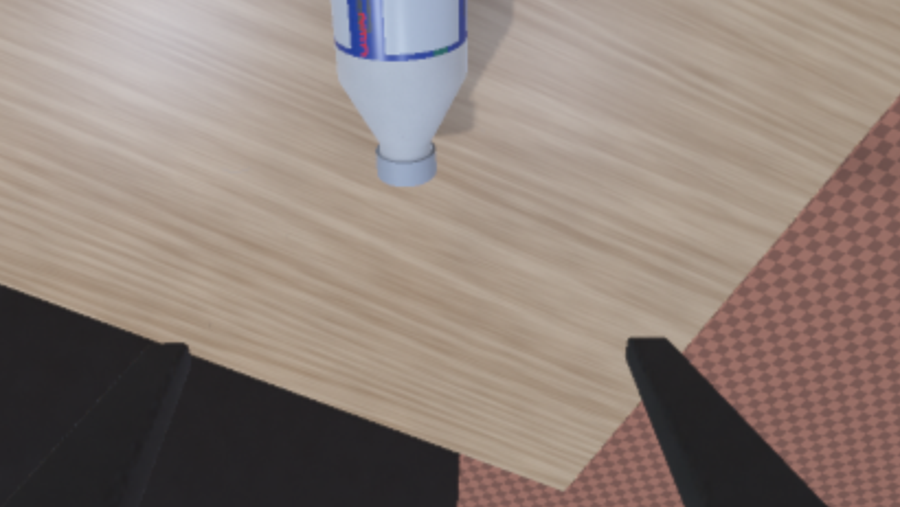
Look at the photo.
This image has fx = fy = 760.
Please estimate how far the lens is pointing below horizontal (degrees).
54

